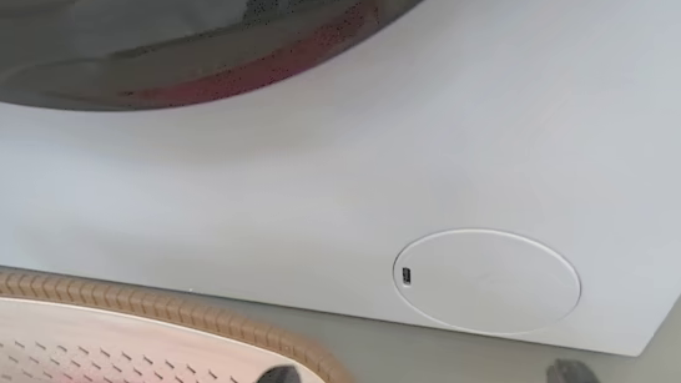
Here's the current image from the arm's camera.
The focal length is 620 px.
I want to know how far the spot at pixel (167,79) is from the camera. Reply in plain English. The spot at pixel (167,79) has a depth from the camera of 23.0 cm.
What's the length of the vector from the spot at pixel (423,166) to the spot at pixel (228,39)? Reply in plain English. The estimated distance from the spot at pixel (228,39) to the spot at pixel (423,166) is 10.6 cm.
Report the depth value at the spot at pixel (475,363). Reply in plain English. Relative to the camera, the spot at pixel (475,363) sits at a depth of 43.1 cm.
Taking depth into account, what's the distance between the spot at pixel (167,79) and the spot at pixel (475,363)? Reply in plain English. The Euclidean distance from the spot at pixel (167,79) to the spot at pixel (475,363) measures 30.5 cm.
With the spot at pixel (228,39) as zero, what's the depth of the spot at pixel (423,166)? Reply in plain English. The difference in camera distance, the spot at pixel (423,166) minus the spot at pixel (228,39), is 6.8 cm.
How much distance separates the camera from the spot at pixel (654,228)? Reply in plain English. The scene depth at the spot at pixel (654,228) is 27.3 cm.
